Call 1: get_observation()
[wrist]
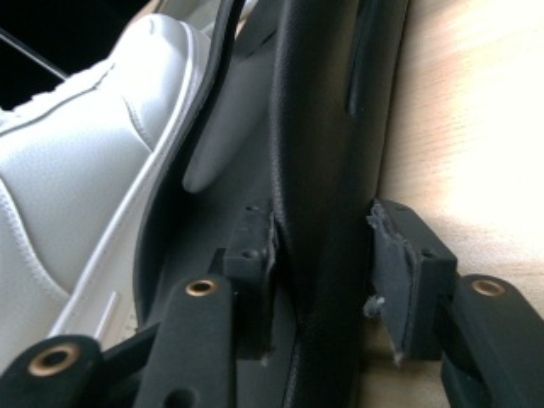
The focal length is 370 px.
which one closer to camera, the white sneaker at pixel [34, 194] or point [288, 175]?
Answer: point [288, 175]
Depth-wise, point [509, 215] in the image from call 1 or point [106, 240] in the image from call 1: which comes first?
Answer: point [509, 215] in the image from call 1
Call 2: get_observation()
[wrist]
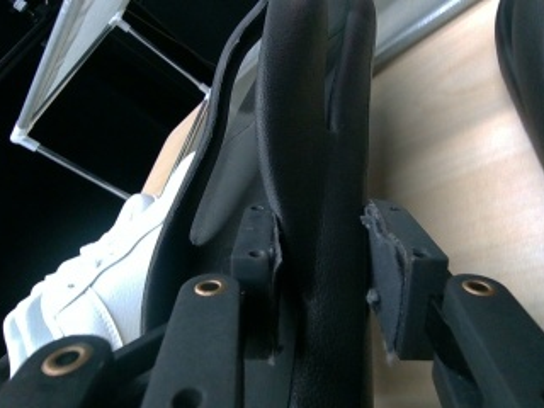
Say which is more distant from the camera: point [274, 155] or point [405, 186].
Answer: point [405, 186]
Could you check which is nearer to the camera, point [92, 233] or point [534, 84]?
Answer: point [534, 84]
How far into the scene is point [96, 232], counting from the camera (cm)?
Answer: 134
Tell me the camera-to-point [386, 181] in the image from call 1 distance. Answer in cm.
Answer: 13
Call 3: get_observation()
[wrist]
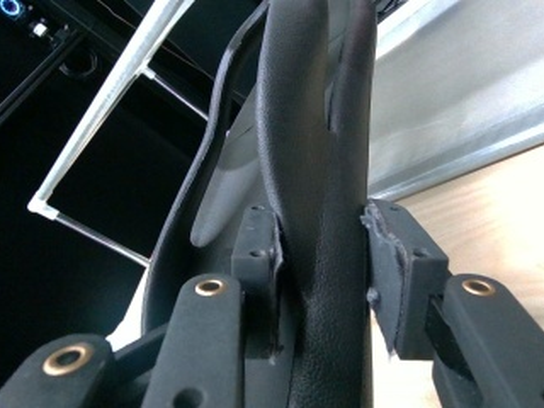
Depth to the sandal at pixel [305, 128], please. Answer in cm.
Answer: 10
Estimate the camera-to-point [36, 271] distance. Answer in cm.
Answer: 115
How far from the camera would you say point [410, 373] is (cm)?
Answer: 19
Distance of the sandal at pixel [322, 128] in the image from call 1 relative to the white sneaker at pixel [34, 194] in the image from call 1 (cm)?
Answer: 14
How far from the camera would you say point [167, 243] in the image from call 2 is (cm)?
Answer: 14
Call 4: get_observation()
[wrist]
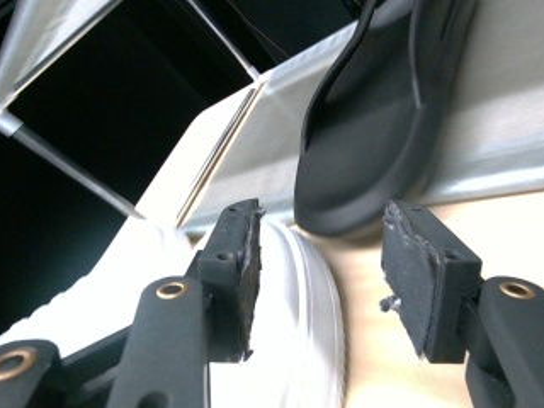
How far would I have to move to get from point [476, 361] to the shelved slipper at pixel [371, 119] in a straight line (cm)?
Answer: 16
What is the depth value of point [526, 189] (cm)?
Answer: 16
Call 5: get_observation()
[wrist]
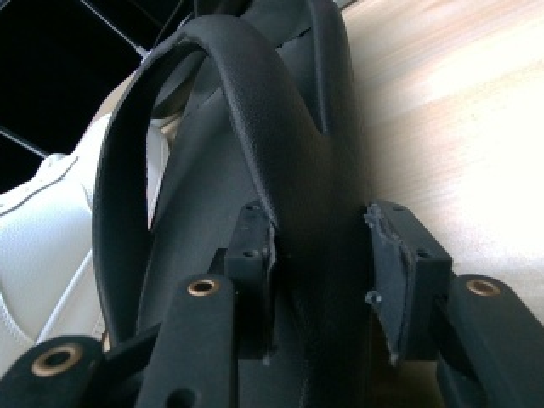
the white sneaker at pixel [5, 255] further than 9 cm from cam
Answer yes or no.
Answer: yes
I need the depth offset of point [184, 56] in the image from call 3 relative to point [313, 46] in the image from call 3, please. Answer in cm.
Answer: 154
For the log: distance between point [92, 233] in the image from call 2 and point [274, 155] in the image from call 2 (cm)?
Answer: 139
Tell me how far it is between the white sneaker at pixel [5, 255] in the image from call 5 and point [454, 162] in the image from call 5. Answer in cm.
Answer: 24
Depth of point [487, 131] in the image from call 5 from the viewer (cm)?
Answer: 13
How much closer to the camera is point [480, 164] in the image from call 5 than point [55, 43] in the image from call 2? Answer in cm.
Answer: 18
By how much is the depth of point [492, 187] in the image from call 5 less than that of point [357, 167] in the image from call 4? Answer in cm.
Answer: 7
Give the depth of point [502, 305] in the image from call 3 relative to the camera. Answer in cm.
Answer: 6
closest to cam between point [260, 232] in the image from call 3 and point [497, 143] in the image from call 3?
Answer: point [260, 232] in the image from call 3
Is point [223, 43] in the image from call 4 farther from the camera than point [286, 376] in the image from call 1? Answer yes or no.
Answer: yes
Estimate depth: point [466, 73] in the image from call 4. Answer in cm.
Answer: 23
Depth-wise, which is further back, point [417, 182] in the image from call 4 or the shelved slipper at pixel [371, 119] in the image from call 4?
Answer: shelved slipper at pixel [371, 119] in the image from call 4
